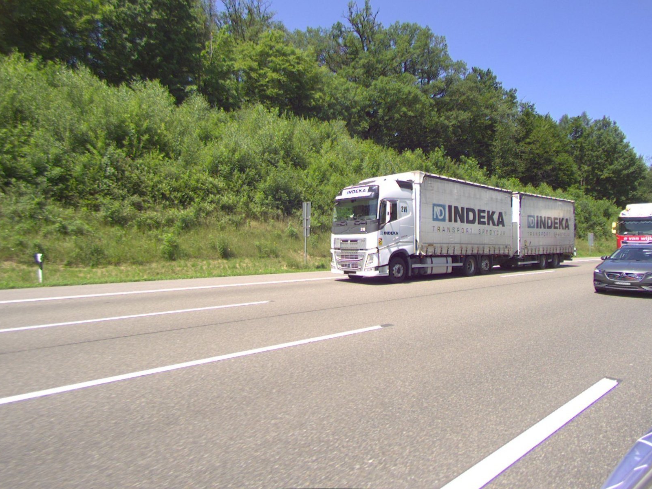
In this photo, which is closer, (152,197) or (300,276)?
(300,276)

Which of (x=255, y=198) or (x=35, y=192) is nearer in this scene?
(x=35, y=192)

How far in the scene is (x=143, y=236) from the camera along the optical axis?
18926 mm

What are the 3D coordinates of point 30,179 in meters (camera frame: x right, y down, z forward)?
(-12.97, -2.73, 17.73)

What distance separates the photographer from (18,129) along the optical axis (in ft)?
63.0

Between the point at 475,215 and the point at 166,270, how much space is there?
13.7m

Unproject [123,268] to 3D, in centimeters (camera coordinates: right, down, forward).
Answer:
(-840, 96, 1679)

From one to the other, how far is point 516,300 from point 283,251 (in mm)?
14131

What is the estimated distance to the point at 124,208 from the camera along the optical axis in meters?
19.7

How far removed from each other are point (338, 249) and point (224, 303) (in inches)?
266

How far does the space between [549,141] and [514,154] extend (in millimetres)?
11623

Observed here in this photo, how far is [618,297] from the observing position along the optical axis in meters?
10.7

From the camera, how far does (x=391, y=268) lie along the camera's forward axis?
1431cm

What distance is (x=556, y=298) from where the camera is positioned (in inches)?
424

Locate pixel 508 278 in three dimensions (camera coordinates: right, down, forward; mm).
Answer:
(7417, 1307, 16421)

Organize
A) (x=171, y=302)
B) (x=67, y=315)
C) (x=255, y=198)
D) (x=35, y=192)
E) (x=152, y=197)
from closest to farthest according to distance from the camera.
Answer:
(x=67, y=315)
(x=171, y=302)
(x=35, y=192)
(x=152, y=197)
(x=255, y=198)

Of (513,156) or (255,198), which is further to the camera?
(513,156)

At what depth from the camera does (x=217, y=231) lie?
70.9ft

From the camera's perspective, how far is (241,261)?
800 inches

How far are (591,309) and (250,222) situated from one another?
18.4m

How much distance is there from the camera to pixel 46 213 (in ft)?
56.4

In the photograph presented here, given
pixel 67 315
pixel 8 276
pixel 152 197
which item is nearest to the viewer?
pixel 67 315

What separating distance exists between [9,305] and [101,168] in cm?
1290
